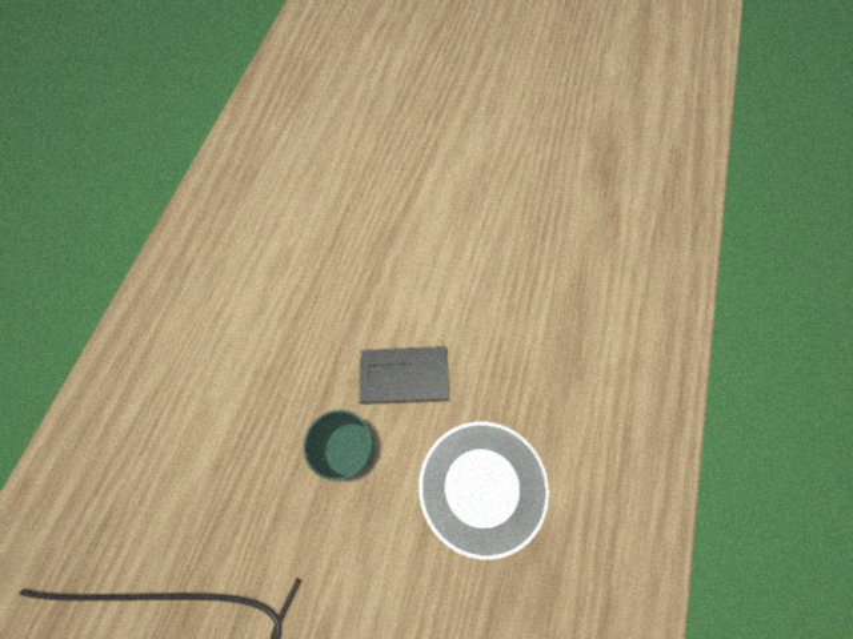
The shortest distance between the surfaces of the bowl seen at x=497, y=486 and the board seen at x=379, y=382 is 3.8cm.
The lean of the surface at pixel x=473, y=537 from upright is 37°.
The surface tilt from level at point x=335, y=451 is 0°.
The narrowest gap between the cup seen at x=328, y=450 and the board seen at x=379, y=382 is 1.6cm.
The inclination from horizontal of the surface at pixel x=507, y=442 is 57°.
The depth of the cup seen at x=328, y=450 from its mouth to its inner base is 4.6cm.
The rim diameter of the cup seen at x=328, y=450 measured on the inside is 5.4cm.
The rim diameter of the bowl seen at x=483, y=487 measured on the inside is 10.1cm.
